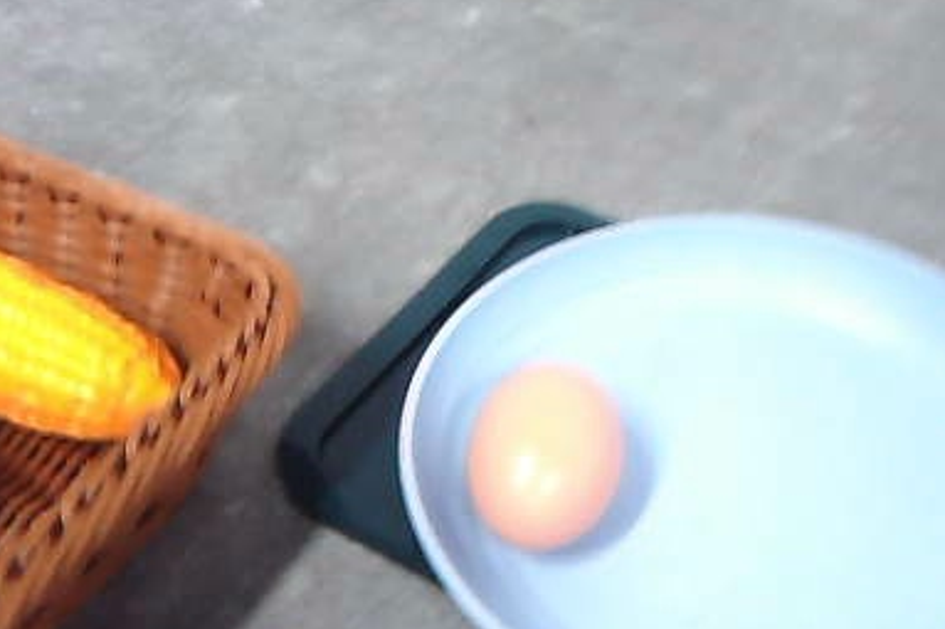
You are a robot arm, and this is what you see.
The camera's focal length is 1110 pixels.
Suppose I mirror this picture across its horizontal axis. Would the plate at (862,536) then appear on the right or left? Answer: right
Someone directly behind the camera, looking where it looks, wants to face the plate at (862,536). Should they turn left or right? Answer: right
